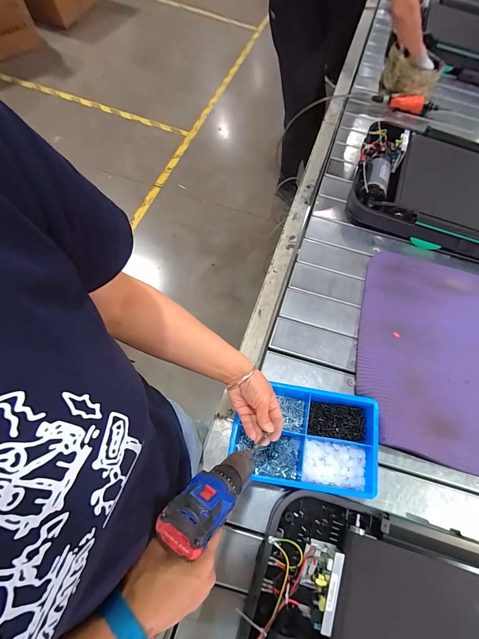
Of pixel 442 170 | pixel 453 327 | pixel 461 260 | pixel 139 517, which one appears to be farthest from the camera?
pixel 442 170

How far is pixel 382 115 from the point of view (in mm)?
1189

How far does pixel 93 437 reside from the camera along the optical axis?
18.8 cm

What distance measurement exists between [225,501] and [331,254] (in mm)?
766

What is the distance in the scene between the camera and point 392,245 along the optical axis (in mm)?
893

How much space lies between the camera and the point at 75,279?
0.21 m

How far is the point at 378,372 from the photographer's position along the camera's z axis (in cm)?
64.8

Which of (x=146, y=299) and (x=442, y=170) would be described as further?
(x=442, y=170)

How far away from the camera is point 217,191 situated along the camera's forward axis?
202.0cm

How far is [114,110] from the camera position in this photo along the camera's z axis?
215.9cm

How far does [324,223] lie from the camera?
3.057 feet

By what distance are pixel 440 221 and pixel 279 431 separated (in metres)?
0.78

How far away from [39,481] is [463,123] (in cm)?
169.2

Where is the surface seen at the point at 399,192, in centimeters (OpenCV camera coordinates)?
(61.2, -45.5, 105.1)

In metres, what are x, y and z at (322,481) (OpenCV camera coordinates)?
(0.174, 0.341, 0.518)

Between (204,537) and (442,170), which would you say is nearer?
(204,537)

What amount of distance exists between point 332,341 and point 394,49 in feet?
4.13

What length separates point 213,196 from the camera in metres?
1.99

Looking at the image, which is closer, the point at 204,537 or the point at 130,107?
the point at 204,537

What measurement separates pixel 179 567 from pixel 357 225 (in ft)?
3.13

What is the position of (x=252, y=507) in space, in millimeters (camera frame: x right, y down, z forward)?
(31, 404, 542)

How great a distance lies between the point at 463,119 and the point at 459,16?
66.5 cm

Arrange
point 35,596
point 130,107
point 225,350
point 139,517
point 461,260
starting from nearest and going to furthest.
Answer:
point 35,596 < point 139,517 < point 225,350 < point 461,260 < point 130,107
